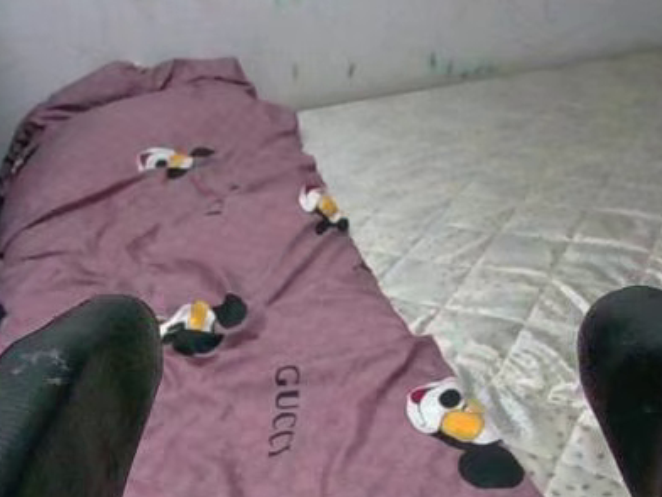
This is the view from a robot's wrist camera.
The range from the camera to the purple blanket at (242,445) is 23.1 in.
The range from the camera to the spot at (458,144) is 48.0 in.
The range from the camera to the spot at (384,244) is 36.6 in.
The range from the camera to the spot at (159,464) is 22.8 in.
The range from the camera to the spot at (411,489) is 20.8 in.
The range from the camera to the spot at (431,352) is 27.1 in.
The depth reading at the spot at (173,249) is 35.4 in.
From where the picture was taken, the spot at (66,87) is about 51.1 in away.
